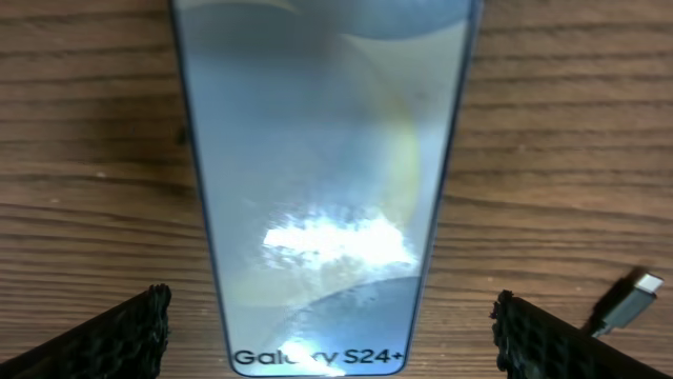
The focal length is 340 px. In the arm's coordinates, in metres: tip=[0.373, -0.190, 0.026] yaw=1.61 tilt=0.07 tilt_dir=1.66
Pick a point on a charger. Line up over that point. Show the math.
Charger: pixel (631, 300)
Going straight down, the gripper lands at: (329, 255)
Gap right in the image ≈ 0.125 m
Gap up in the image ≈ -0.029 m
Image right, in the arm's axes = (cos(yaw), sin(yaw)) = (cos(1.61), sin(1.61)) = (-0.039, 0.999)
Image up, in the arm's axes = (-sin(yaw), cos(yaw)) = (-0.999, -0.039)
Move = gap right · image right + gap up · image up = 0.125 · (-0.039, 0.999) + (-0.029) · (-0.999, -0.039) = (0.024, 0.126) m
New position = tip + move = (0.373, -0.190) + (0.024, 0.126) = (0.397, -0.064) m
Length of the move = √(0.024² + 0.126²) = 0.128 m
Already lined up (within 0.02 m)? 0.128 ≥ 0.02, so no
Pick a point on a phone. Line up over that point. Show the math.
Phone: pixel (327, 180)
Going straight down, the gripper lands at: (329, 255)
Gap right in the image ≈ 0.000 m
Gap up in the image ≈ 0.029 m
Image right, in the arm's axes = (cos(yaw), sin(yaw)) = (cos(1.61), sin(1.61)) = (-0.039, 0.999)
Image up, in the arm's axes = (-sin(yaw), cos(yaw)) = (-0.999, -0.039)
Move = gap right · image right + gap up · image up = 0.000 · (-0.039, 0.999) + 0.029 · (-0.999, -0.039) = (-0.029, -0.001) m
New position = tip + move = (0.373, -0.190) + (-0.029, -0.001) = (0.344, -0.191) m
Length of the move = √((-0.029)² + (-0.001)²) = 0.029 m
Already lined up (within 0.02 m)? 0.029 ≥ 0.02, so no
